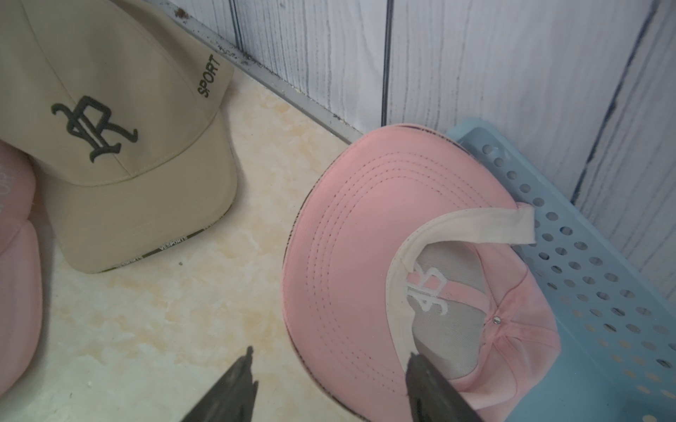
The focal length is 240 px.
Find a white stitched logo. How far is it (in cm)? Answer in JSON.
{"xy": [426, 295], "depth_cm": 18.8}
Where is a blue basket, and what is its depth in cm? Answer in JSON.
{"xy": [611, 377], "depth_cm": 21.8}
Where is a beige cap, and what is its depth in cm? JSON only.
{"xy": [113, 85], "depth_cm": 18.6}
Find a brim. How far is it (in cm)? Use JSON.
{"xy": [116, 223], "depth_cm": 21.5}
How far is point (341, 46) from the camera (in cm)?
23.0
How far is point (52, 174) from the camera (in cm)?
21.3
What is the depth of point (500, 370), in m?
0.192
